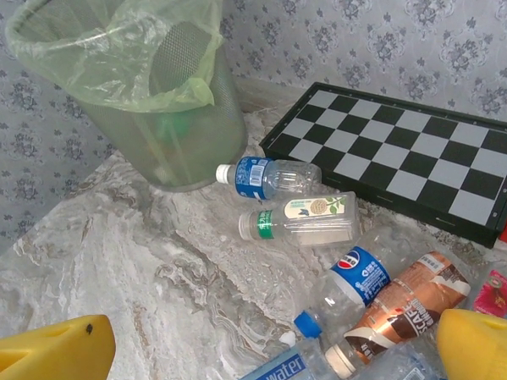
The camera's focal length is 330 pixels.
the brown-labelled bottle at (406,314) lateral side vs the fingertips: right
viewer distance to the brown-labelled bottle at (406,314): 33 cm
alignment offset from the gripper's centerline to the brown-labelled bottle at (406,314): right: 13 cm, down: 17 cm
